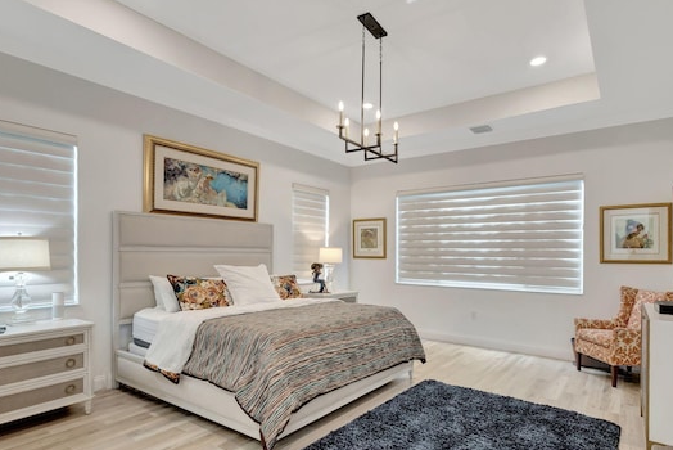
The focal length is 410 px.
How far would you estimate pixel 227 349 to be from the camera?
2.84 m

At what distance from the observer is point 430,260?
5.82 meters

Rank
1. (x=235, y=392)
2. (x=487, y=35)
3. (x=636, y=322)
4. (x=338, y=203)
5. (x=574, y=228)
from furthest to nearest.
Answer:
(x=338, y=203)
(x=574, y=228)
(x=636, y=322)
(x=487, y=35)
(x=235, y=392)

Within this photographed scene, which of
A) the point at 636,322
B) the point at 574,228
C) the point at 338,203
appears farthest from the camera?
the point at 338,203

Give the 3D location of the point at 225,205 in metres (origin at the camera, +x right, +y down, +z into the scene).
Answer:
(-1.26, -0.22, 4.68)

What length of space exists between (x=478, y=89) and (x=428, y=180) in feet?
5.54

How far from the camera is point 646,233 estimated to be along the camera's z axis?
4258mm

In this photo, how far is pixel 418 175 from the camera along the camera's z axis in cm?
596

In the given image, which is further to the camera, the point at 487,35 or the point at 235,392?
the point at 487,35

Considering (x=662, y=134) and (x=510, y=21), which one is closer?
(x=510, y=21)

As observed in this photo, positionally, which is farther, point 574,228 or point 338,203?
point 338,203

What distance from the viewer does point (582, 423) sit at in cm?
294

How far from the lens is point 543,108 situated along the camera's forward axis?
4208 millimetres

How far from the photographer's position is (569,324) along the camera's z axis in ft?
15.4

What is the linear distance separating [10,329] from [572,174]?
5470 mm

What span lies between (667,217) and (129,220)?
5266 mm

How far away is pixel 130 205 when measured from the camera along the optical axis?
12.6ft

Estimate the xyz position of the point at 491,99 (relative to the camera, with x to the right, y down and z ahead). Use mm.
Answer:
(1712, -1384, 4550)

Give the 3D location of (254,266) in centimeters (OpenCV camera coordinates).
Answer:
(-95, 49, 481)

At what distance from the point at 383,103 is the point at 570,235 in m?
2.66

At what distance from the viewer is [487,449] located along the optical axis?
2.59 m

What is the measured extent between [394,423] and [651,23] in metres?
3.17

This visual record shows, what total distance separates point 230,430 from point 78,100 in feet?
9.64
